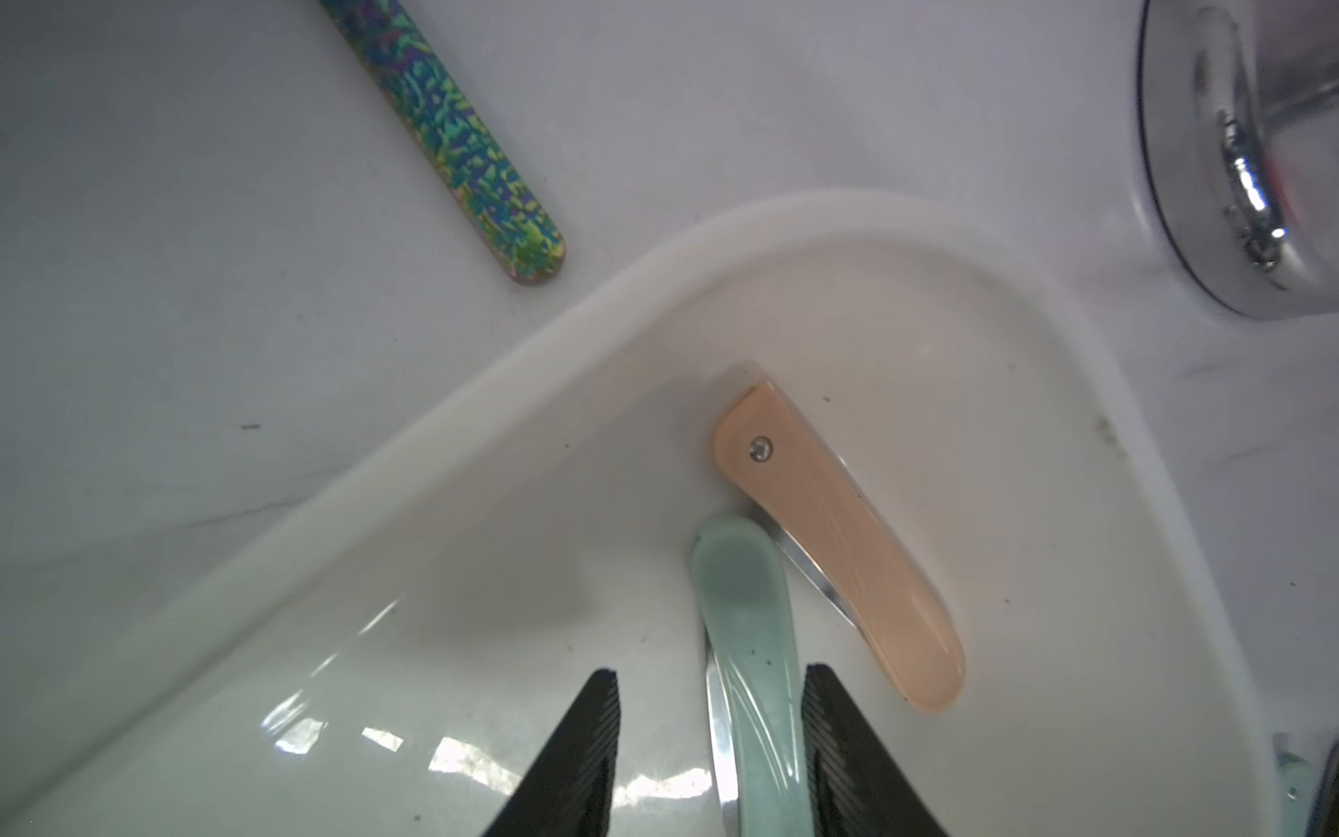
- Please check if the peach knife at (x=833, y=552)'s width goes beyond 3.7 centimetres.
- no
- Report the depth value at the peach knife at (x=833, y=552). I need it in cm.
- 11.9 centimetres
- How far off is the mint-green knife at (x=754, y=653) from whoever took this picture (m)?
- 0.113 metres
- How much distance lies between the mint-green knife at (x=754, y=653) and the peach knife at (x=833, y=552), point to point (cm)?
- 3.0 centimetres
